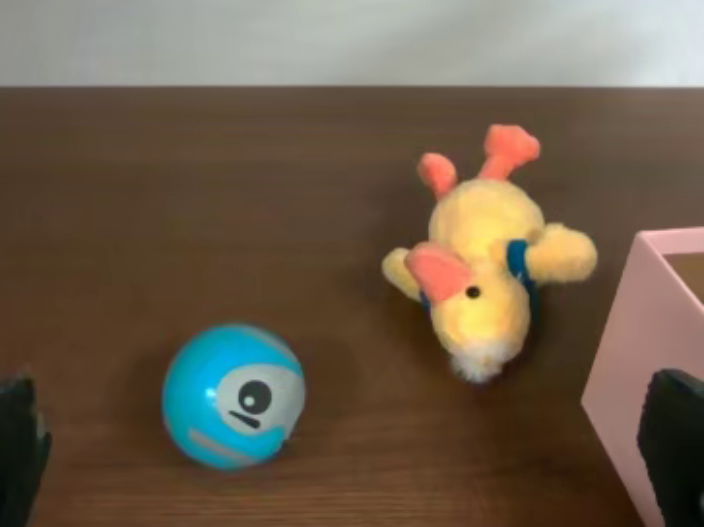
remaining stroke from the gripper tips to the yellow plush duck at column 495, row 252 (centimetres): 20.7
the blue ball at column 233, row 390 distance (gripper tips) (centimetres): 15.7
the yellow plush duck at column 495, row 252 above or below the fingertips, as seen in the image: above
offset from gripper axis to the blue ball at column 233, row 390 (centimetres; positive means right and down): -4.4, 10.4
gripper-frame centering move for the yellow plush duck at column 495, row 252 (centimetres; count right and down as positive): 7.6, 10.3
